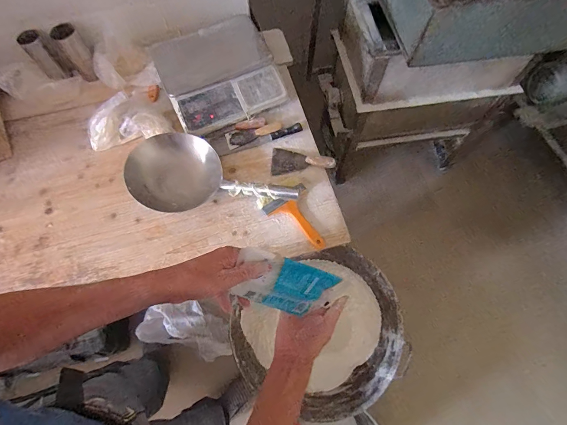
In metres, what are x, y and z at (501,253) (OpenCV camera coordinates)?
(1.216, 0.226, 1.729)

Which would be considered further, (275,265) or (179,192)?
(179,192)

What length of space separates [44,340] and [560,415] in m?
1.995

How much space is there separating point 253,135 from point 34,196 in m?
0.620

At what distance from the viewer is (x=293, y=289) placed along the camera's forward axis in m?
0.461

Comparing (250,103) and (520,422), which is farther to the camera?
(520,422)

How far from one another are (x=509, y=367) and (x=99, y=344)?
1840mm

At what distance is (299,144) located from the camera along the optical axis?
34.88 inches

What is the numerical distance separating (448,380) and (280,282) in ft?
5.152

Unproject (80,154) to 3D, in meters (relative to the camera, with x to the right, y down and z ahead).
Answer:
(-0.579, -0.166, 0.886)

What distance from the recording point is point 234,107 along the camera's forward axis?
34.72 inches

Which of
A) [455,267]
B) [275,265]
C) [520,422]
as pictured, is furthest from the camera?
[455,267]

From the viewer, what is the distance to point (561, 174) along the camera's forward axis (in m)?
1.670

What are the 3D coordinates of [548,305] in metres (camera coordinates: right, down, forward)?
(1.347, 0.473, 1.578)

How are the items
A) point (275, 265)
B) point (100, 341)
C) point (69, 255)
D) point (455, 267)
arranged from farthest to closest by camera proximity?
point (455, 267) → point (100, 341) → point (69, 255) → point (275, 265)

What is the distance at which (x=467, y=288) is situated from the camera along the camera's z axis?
176.0cm

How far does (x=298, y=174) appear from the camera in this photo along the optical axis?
85.2 centimetres

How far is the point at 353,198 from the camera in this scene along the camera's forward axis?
1.656 m

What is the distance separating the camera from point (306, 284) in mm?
455

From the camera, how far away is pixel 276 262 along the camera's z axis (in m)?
0.434

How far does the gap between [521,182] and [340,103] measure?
1.245 m

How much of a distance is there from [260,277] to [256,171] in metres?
0.464

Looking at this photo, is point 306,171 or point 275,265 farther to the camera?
point 306,171
